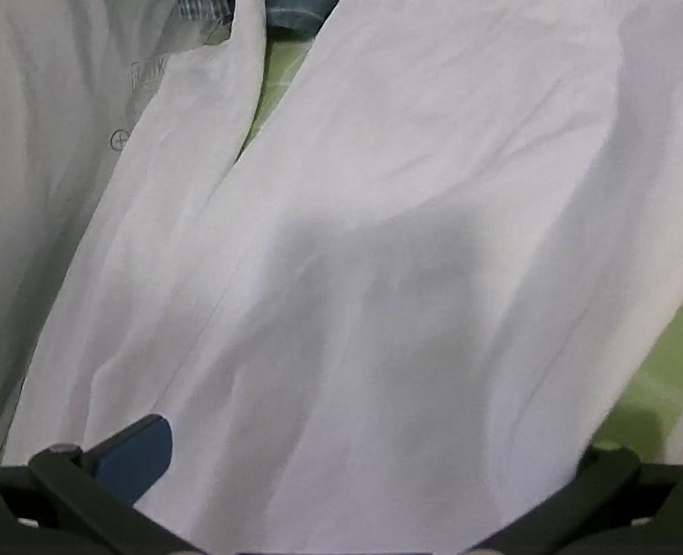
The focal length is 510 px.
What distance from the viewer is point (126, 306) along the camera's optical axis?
373mm

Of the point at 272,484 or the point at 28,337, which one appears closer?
the point at 272,484

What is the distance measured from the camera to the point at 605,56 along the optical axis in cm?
17.9

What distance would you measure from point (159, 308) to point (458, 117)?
0.229 m

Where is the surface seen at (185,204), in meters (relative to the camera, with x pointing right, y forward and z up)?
(-0.117, 0.363, 0.055)

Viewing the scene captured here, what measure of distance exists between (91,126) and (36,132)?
0.073 metres

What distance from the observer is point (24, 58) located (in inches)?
19.02

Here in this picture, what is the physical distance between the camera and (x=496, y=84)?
0.700 feet

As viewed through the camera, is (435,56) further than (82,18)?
No

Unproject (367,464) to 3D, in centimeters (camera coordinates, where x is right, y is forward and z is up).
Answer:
(1.0, 17.6, -6.8)

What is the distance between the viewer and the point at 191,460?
238 millimetres

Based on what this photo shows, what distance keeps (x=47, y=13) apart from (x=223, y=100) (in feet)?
1.103

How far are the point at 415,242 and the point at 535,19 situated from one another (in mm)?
132

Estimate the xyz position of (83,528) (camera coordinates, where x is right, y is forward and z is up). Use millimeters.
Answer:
(-38, 61, -37)

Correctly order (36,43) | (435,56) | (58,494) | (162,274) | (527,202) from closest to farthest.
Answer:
(58,494), (527,202), (435,56), (162,274), (36,43)

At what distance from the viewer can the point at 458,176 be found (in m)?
0.207

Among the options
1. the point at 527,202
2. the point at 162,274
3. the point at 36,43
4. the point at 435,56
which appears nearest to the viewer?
the point at 527,202

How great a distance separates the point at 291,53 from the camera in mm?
362

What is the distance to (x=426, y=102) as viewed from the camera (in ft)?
0.784

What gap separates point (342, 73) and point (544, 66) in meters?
0.137

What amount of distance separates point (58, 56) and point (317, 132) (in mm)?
440

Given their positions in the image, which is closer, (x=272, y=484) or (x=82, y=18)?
(x=272, y=484)

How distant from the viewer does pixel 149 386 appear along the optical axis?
30.4cm
